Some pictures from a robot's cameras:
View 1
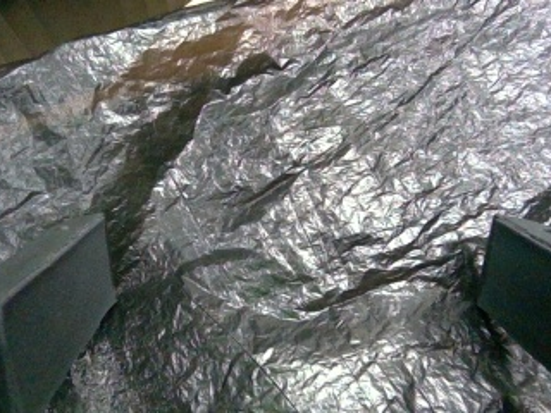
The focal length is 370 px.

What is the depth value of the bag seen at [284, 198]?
10.9 cm.

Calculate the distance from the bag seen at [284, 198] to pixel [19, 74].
That's roughly 9.7 cm.

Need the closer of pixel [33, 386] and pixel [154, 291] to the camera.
Pretty sure it's pixel [33, 386].

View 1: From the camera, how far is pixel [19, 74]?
Approximately 11.9 cm.

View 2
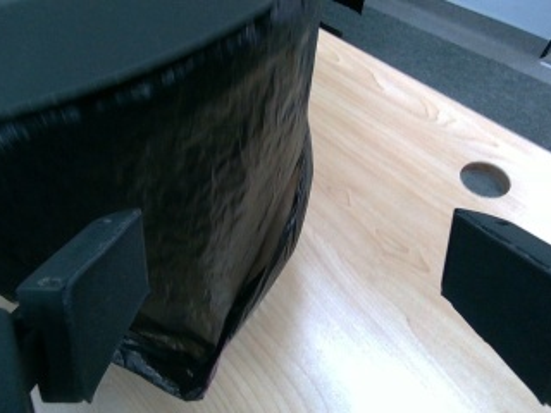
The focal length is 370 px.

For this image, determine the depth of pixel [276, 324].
I'd estimate 32.8 cm.

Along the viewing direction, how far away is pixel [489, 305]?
Around 8.0 cm.

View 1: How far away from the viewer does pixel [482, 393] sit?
Roughly 8.9 cm.

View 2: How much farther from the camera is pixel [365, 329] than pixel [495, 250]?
24.4 cm, approximately.

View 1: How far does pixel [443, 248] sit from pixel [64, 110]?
Just about 12.3 cm.

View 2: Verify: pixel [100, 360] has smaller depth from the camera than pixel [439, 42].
Yes.

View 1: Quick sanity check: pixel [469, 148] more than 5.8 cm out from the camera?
Yes.

